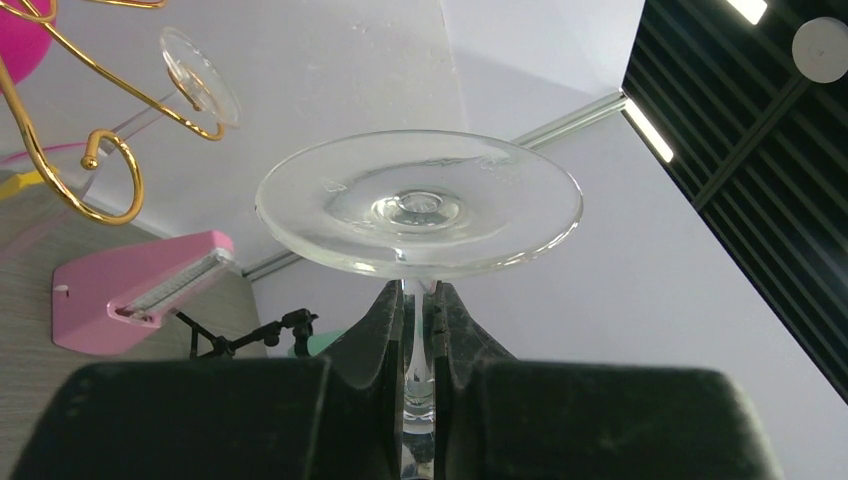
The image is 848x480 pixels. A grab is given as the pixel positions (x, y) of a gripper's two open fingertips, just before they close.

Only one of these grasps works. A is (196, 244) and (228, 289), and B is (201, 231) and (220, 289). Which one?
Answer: B

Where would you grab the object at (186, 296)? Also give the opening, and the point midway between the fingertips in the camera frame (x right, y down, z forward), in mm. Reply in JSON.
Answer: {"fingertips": [[186, 230], [222, 283]], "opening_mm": 77, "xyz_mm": [-267, 20, 524]}

